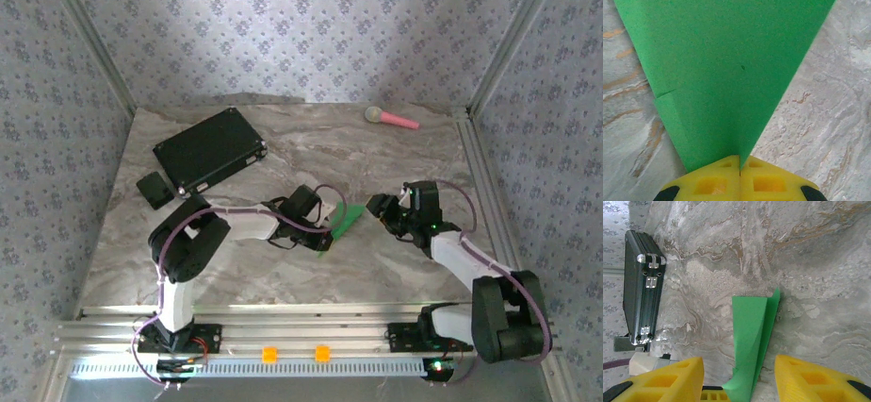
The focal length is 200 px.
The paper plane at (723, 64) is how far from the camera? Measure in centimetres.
around 9.2 cm
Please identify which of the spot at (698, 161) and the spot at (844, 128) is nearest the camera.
the spot at (698, 161)
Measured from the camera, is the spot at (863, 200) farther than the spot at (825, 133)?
yep
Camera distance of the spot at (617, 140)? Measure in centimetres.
around 7.1 cm
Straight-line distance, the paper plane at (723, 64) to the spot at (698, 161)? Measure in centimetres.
around 4.6 cm
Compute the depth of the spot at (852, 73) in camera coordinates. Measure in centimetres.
around 15.1 cm
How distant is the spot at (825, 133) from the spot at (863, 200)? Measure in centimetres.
around 8.2 cm
